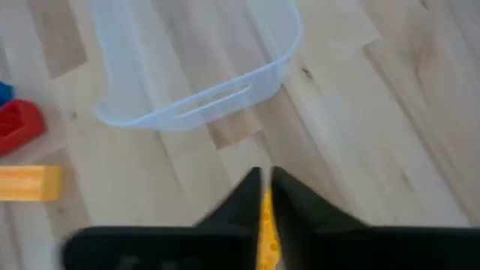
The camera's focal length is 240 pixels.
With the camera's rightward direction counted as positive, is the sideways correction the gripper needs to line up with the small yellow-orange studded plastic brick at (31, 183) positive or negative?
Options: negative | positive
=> negative
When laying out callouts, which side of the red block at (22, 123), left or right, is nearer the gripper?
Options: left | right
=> right
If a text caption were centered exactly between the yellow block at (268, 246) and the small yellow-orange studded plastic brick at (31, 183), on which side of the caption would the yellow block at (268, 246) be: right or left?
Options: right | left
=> right
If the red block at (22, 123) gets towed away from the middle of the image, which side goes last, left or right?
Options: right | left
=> right
